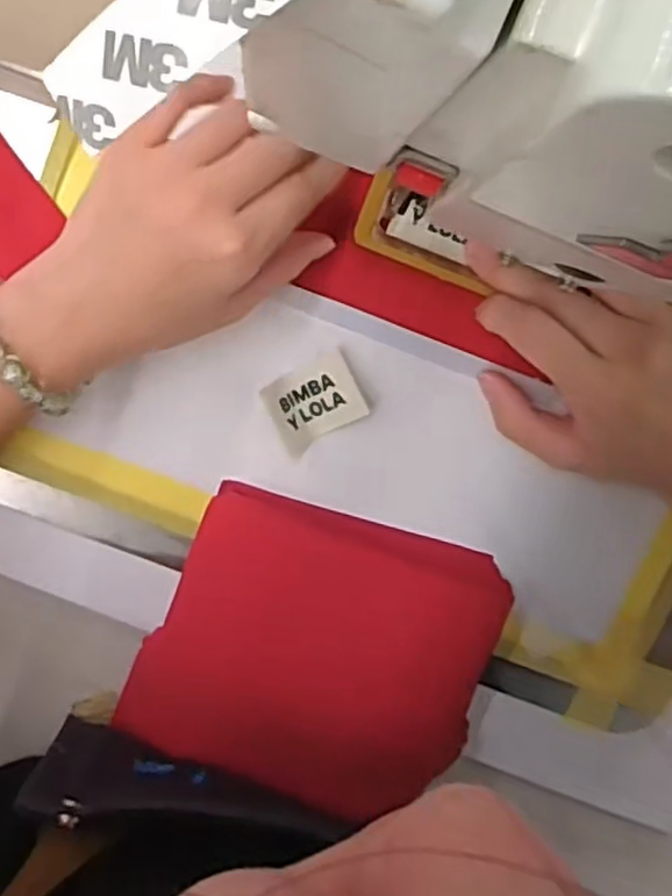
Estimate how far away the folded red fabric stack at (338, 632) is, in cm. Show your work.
Endpoints: (145, 639), (459, 752)
Physical size ~ 16.3 cm
Size in the image = sqrt((459 - 145)**2 + (752 - 639)**2) = 334 px
Focal length ~ 770 px
Distance from the camera = focal length * physical size / size in the image = 770 * 16.3 / 334 = 37.6 cm
